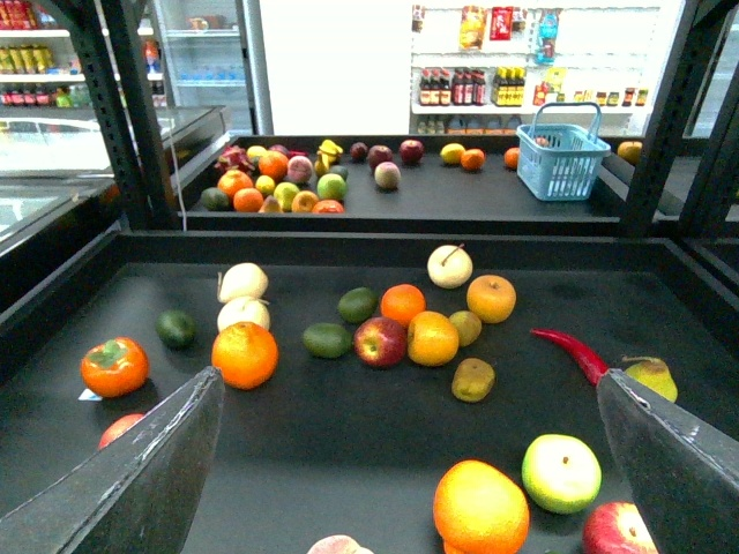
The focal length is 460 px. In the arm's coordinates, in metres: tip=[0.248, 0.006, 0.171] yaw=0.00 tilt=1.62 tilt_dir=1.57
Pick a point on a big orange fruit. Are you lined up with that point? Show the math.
Big orange fruit: pixel (480, 508)
Spot straight below the gripper: below the picture
Offset right in the picture ≈ 0.090 m
Offset up in the picture ≈ 0.220 m
Picture right, in the arm's axes = (cos(yaw), sin(yaw)) = (cos(0.00), sin(0.00)) = (1.000, 0.000)
Picture up, in the arm's axes = (-sin(yaw), cos(yaw)) = (0.000, 1.000)
Move = offset right * picture right + offset up * picture up = 0.090 * (1.000, 0.000) + 0.220 * (0.000, 1.000) = (0.090, 0.220) m
New position = tip + move = (0.248, 0.006) + (0.090, 0.220) = (0.338, 0.226) m
Distance to move = sqrt(0.090^2 + 0.220^2) = 0.238 m
Lined up (within 0.02 m)? 0.238 >= 0.02, so no
